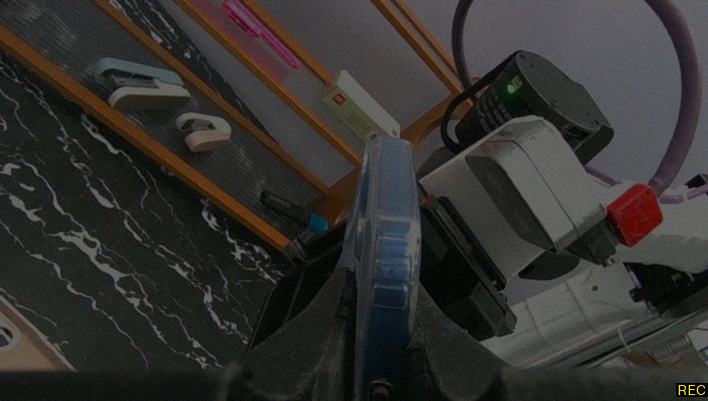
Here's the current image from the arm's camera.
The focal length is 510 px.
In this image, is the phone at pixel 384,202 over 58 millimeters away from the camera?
Yes
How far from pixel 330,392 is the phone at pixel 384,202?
41 millimeters
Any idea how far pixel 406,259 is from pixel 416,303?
14 millimeters
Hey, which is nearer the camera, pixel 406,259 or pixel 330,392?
Pixel 330,392
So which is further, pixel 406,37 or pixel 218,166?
Pixel 218,166
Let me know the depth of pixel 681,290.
455 millimeters
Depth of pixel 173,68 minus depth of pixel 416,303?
567 millimeters
